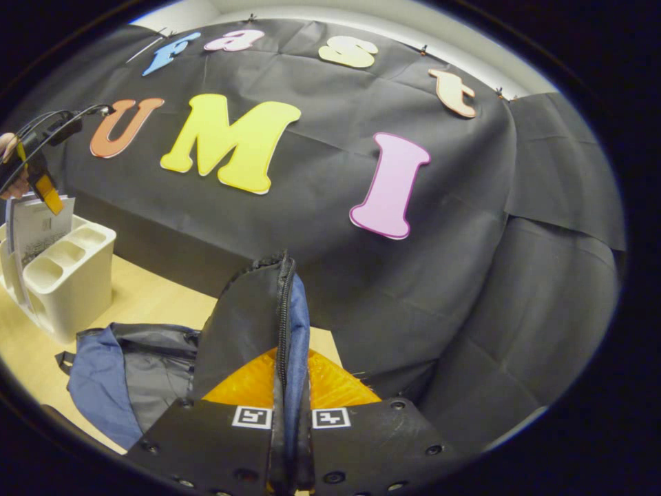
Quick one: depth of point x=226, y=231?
54.0cm.
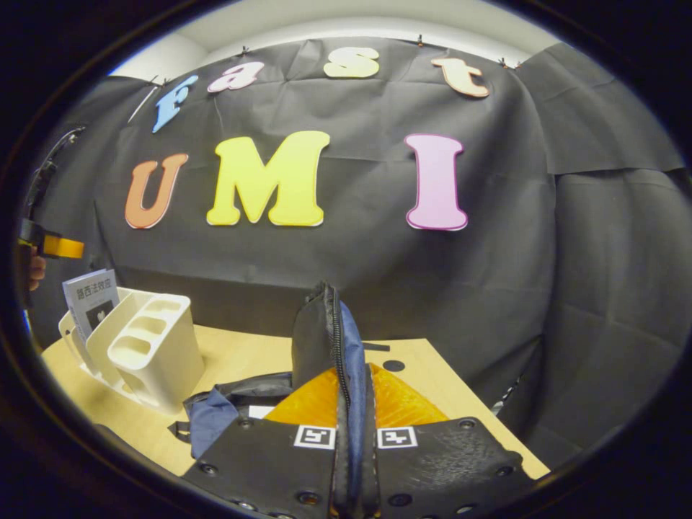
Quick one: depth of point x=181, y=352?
31.9cm.
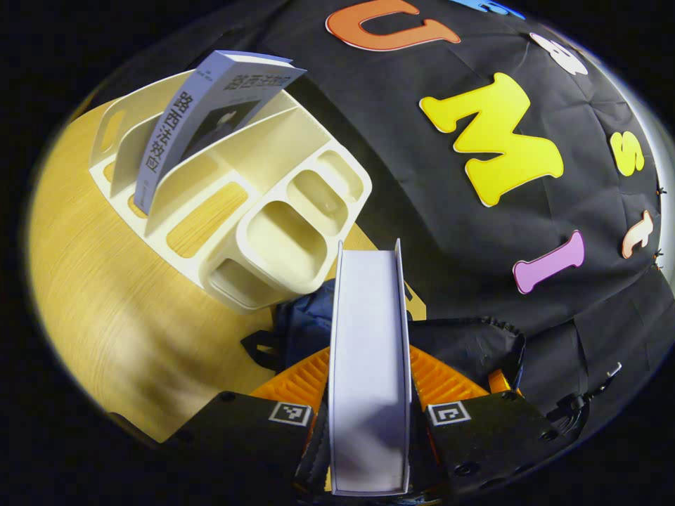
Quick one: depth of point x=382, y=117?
41.0cm.
